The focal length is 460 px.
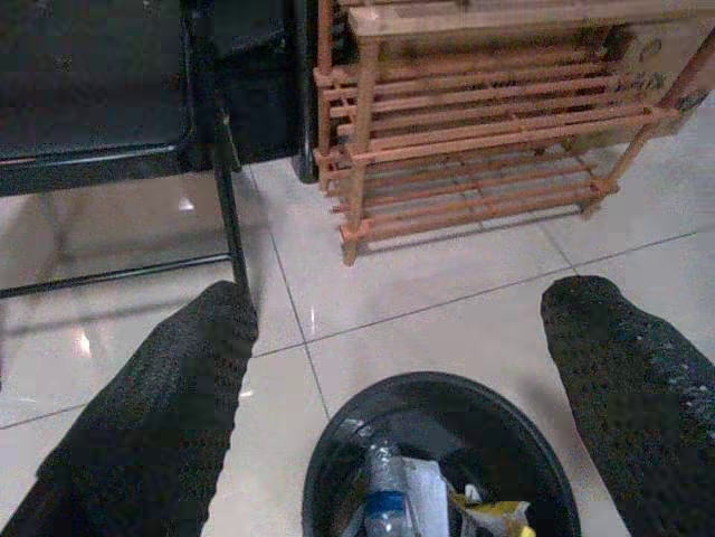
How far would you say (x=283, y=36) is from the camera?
802mm

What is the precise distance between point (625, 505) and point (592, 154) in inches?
48.64

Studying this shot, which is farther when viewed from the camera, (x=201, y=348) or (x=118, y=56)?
(x=118, y=56)

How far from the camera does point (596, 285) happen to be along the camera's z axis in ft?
0.29

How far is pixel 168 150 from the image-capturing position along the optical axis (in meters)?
0.49

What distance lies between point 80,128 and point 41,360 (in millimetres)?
433

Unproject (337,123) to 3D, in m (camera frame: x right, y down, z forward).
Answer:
(-0.041, -0.277, 0.862)

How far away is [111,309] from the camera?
78.3 centimetres

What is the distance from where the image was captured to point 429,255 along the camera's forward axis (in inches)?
35.39

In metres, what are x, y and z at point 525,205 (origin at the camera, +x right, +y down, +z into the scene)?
(0.328, -0.127, 0.893)

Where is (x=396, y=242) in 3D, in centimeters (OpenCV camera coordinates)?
(7.3, -5.5, 91.4)

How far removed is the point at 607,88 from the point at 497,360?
54.7cm

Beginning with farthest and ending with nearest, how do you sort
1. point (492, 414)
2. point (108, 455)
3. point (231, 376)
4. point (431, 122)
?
point (431, 122)
point (492, 414)
point (231, 376)
point (108, 455)

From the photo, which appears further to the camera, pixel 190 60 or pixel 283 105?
pixel 283 105

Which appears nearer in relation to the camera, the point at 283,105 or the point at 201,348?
the point at 201,348

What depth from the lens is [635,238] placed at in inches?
37.55

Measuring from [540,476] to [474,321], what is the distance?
37.5 centimetres

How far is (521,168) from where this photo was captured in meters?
1.06

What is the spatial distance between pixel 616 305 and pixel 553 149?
1161 mm

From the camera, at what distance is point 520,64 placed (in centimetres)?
83.9

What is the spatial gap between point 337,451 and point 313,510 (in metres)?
0.10

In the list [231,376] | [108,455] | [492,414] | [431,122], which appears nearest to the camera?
[108,455]

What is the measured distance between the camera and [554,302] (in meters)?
0.10
